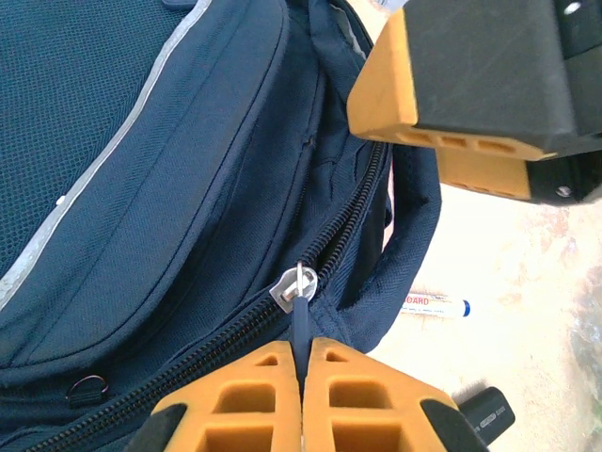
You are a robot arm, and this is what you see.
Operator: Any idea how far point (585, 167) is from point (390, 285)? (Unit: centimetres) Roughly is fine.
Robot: 7 centimetres
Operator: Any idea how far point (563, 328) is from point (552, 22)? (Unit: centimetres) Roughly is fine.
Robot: 28 centimetres
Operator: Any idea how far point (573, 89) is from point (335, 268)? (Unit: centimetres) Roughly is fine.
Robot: 7 centimetres
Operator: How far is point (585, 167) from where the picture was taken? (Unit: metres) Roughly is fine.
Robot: 0.12 metres
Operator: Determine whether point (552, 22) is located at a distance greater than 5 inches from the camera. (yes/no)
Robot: No
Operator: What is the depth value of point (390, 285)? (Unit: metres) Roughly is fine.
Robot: 0.12 metres
